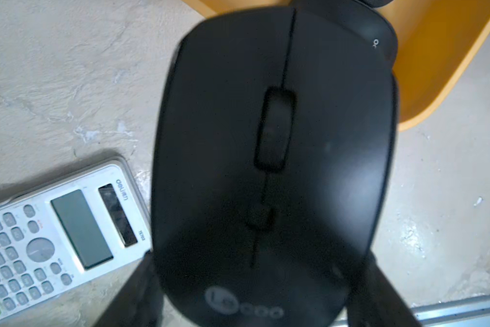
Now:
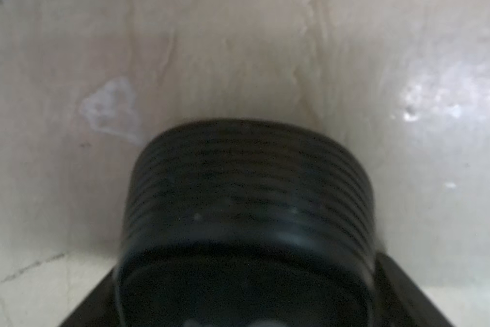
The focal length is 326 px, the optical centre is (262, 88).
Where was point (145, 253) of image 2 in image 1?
moved
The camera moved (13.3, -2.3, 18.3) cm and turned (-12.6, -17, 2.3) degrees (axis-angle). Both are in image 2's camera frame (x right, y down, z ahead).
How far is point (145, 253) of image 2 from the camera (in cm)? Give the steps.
Match in image 1: it moved, so can't triangulate
Depth by eye ≈ 6.6 cm
